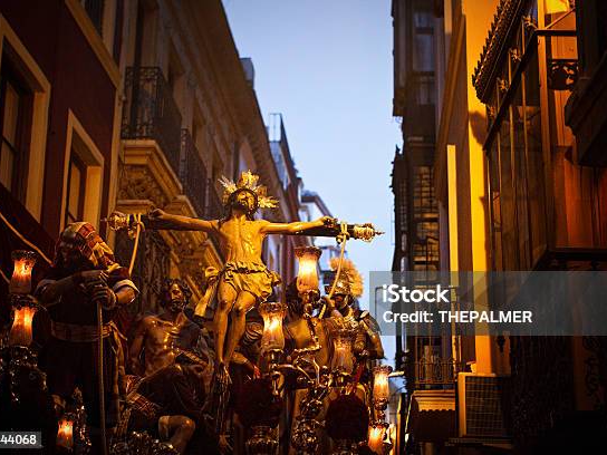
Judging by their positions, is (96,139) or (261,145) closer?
(96,139)

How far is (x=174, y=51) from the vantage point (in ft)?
75.1

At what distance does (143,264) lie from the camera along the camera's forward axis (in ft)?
65.0

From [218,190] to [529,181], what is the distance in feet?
53.5

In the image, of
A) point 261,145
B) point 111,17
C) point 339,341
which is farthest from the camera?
point 261,145

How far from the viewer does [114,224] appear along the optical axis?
12.5 meters

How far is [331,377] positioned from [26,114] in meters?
5.99

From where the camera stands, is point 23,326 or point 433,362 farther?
point 433,362

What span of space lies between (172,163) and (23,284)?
10007 mm

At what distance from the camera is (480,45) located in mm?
16133

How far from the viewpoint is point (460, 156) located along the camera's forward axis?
17.4 m

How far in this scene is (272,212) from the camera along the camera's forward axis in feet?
118

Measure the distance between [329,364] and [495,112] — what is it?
130 inches

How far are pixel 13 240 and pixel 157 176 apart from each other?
6650mm

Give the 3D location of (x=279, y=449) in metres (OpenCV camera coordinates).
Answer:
(-0.21, 1.99, 11.30)

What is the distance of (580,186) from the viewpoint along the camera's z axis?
1066cm

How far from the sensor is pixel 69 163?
16.9 metres

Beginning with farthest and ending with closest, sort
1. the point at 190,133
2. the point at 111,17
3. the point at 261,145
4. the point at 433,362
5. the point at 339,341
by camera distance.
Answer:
the point at 261,145 → the point at 190,133 → the point at 111,17 → the point at 433,362 → the point at 339,341

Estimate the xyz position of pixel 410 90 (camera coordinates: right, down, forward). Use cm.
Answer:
(226, -291, 2690)

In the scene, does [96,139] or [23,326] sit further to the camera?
[96,139]

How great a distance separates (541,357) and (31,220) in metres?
5.80

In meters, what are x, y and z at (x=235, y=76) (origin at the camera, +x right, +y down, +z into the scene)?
(-1.48, -3.31, 27.72)

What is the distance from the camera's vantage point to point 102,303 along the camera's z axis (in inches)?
390
